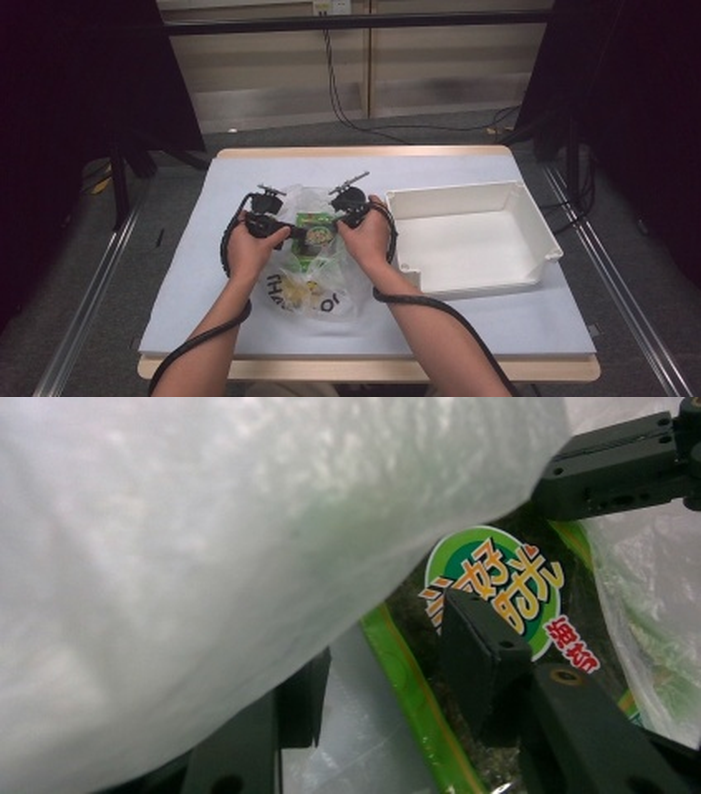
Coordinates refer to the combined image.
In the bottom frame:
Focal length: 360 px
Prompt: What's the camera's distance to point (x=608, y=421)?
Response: Point (x=608, y=421) sits about 16.7 centimetres away.

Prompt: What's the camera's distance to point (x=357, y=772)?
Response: Point (x=357, y=772) sits about 10.5 centimetres away.

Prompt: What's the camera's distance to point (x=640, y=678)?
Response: Point (x=640, y=678) sits about 13.3 centimetres away.

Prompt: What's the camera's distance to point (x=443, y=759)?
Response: Point (x=443, y=759) sits about 9.7 centimetres away.

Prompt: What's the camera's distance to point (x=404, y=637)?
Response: Point (x=404, y=637) sits about 9.6 centimetres away.

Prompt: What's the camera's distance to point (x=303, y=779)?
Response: Point (x=303, y=779) sits about 10.0 centimetres away.

